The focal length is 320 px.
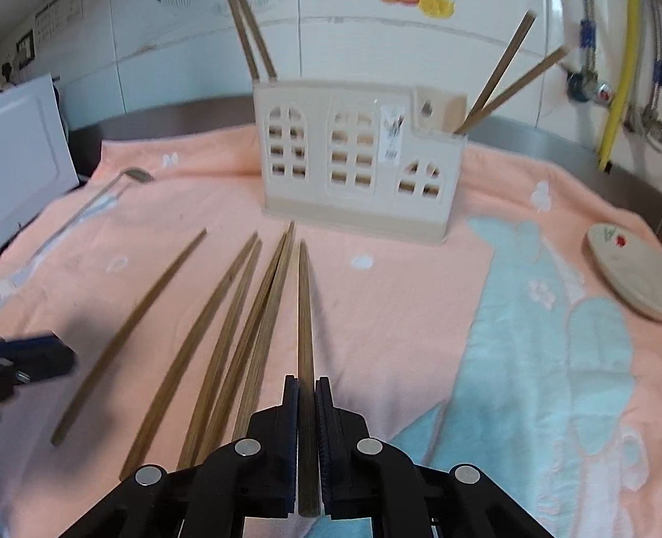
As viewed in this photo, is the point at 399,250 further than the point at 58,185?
No

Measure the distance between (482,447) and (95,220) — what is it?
45.7cm

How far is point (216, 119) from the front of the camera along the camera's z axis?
1.350 ft

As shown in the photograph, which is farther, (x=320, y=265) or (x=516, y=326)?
(x=320, y=265)

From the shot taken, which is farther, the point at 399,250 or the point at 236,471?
the point at 399,250

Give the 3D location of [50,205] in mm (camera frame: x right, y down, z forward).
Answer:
(-419, -115, 337)

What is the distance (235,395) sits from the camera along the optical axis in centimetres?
16.5

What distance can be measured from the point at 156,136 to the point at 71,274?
29.6cm

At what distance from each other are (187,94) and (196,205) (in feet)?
0.724

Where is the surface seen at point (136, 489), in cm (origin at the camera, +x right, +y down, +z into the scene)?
(-4.3, 4.9, 4.8)

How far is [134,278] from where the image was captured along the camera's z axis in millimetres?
246

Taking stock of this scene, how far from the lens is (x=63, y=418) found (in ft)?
0.438

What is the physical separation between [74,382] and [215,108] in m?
0.399

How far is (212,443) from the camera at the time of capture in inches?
5.48

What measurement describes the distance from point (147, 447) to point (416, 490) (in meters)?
0.149

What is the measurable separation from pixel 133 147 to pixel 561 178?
0.658 meters

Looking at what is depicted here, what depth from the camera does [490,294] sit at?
244 millimetres

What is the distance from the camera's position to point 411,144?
247 mm

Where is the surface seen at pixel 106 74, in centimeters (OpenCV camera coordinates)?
(-38.7, -37.2, 38.8)

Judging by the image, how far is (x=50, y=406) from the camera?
0.450ft

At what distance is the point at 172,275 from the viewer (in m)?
0.247

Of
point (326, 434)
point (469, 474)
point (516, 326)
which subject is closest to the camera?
point (469, 474)

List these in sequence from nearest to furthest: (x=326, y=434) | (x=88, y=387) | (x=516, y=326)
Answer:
(x=326, y=434) → (x=88, y=387) → (x=516, y=326)
